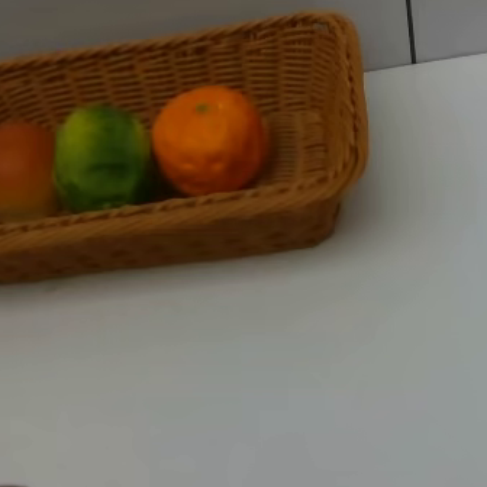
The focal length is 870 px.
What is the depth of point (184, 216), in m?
0.486
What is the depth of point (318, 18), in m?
0.602
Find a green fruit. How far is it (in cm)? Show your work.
Position in the image: (100, 157)
Edges: (54, 158), (151, 158)
Size in pixels = 151 − 54 = 97 px
Actual size ≈ 5.7 cm
Depth = focal length × actual size / size in pixels = 870 × 5.7 / 97 = 51.1 cm
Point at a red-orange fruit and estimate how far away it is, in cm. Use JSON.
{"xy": [10, 167], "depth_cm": 54.2}
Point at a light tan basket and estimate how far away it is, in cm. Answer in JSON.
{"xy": [163, 229], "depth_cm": 49.1}
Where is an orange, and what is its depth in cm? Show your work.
Position in the image: (207, 139)
Edges: (156, 154), (265, 127)
Size in pixels = √((265 − 156)² + (154 − 127)²) = 112 px
Actual size ≈ 7.2 cm
Depth = focal length × actual size / size in pixels = 870 × 7.2 / 112 = 55.9 cm
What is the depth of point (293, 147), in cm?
60.4
